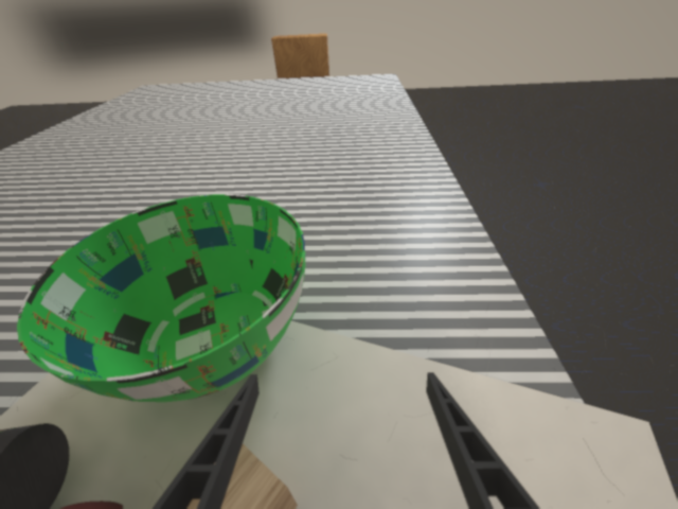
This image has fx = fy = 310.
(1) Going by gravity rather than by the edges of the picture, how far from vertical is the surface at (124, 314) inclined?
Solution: 27 deg
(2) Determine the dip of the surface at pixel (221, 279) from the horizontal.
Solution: 56 deg
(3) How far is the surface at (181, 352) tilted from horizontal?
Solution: 0 deg
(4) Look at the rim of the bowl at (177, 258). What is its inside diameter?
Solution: 17.5 centimeters
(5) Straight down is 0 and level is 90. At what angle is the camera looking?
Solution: 50 deg
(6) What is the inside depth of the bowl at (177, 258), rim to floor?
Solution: 9.0 centimeters
